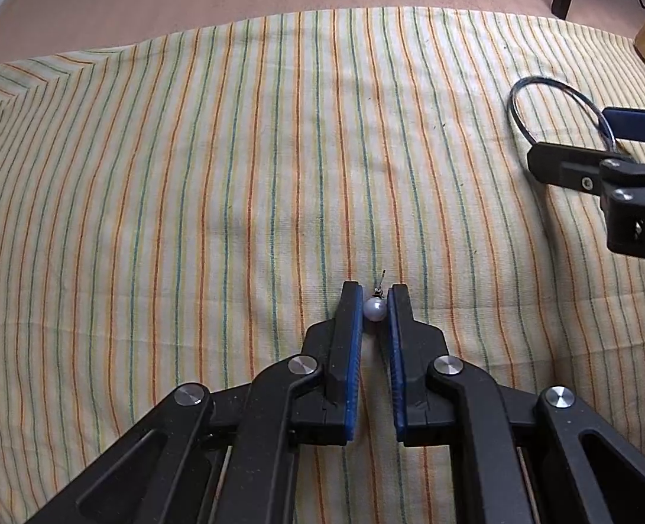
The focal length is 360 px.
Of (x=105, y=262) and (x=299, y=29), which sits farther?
(x=299, y=29)

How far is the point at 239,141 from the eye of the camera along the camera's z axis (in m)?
0.14

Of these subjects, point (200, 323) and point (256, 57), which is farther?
point (256, 57)

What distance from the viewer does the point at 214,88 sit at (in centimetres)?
15.1

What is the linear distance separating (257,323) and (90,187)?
9.5 cm

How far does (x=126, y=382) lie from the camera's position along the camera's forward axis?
0.12 metres

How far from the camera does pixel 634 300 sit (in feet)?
0.40

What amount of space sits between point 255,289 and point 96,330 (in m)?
0.07

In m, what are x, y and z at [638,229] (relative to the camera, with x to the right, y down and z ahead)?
(0.094, -0.005, 0.079)

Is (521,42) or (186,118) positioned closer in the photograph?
(186,118)

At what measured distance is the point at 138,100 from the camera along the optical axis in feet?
0.49

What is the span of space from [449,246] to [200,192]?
9.8cm

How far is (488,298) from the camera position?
125 millimetres

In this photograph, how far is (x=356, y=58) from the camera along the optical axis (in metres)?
0.16

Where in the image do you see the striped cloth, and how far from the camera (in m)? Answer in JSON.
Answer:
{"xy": [193, 184], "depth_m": 0.136}

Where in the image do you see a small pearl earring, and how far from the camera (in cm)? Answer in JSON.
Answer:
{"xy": [373, 309], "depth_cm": 12.0}

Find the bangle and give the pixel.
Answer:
(548, 107)

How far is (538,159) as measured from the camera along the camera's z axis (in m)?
0.13

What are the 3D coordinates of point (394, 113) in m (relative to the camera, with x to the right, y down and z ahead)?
(0.031, -0.065, 0.149)

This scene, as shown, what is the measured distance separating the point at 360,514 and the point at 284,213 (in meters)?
0.11
